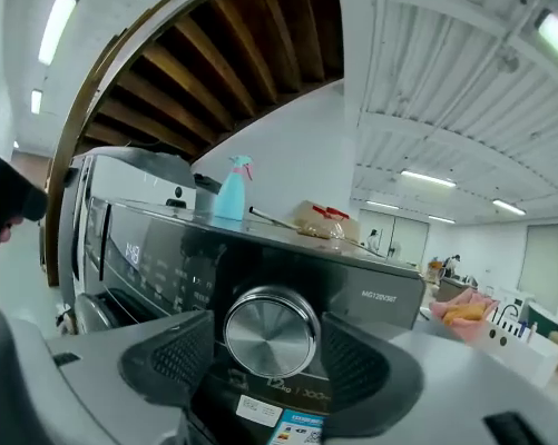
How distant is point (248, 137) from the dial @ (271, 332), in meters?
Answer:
1.948 meters
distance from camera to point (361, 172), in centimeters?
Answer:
421.3 centimeters
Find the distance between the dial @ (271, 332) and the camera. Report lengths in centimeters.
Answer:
8.6 centimeters
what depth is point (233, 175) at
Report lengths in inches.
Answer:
17.3 inches
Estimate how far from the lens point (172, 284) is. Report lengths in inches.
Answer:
5.0 inches
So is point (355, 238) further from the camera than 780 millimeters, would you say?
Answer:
Yes
